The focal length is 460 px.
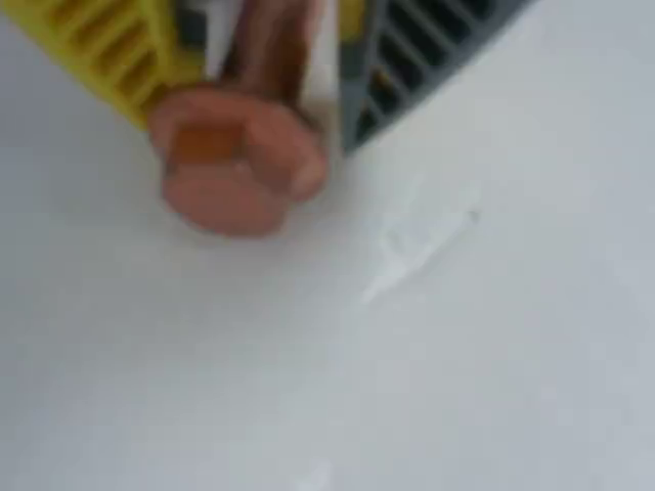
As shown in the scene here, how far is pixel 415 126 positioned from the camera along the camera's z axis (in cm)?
12.7

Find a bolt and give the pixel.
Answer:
(241, 169)

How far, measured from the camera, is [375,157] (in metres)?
0.128

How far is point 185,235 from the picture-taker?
129 mm
